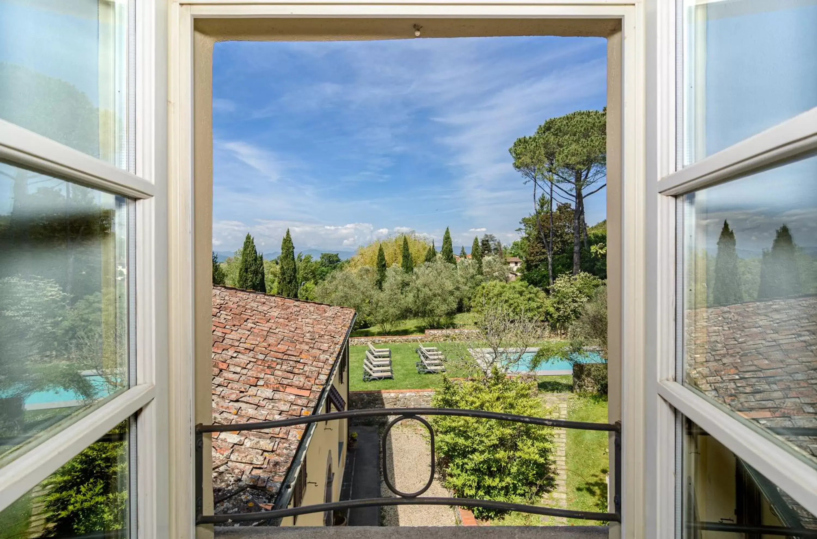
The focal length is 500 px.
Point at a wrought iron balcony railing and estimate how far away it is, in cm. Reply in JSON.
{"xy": [408, 496], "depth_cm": 140.2}
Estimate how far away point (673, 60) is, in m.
1.096
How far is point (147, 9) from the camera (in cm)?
110.5
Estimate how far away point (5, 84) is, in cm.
93.1
